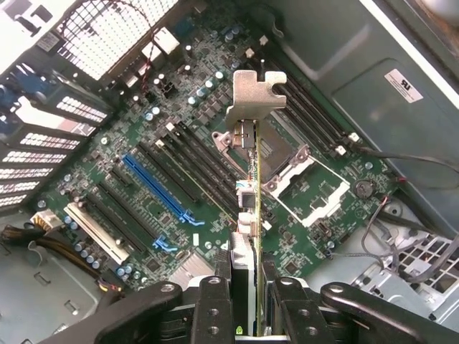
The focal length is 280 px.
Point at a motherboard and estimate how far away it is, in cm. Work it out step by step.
Pixel: (145, 201)
Edges: (120, 277), (309, 81)
Apparent size = √((309 - 120)² + (277 - 81)²) = 272 px
Real size ≈ 30.8 cm
Depth = focal length × real size / apparent size = 280 × 30.8 / 272 = 31.7 cm
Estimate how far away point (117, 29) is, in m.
0.236
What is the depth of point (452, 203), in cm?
28.1
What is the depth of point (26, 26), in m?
0.163
